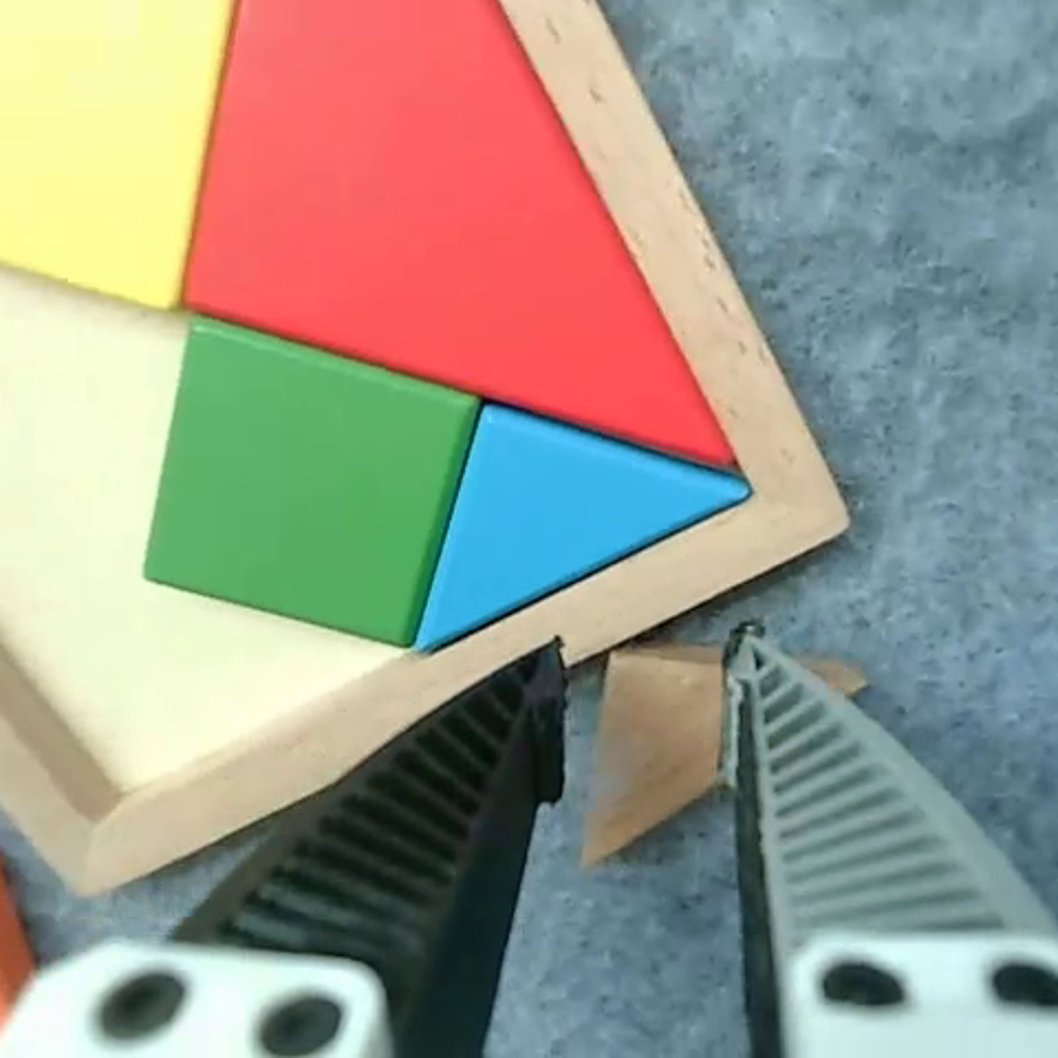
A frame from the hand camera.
Which way, left or right, should the square wooden tray at (139, 717) be dragged across the image to reach the green square at (311, 472)?
Right
How should the blue triangle at (560, 501) be displaced, using the camera's left/right, up/down and forward/back directions, so that it sits where the green square at (311, 472) is?
Left: 3.0 centimeters, up: 0.3 centimeters and back: 0.1 centimeters
which way does the blue triangle at (560, 501) move in the image to get to the square wooden tray at (139, 717), up or down?
Down
Is a finger opening of 5.6 centimeters wide enough for the green square at (311, 472)?
Yes
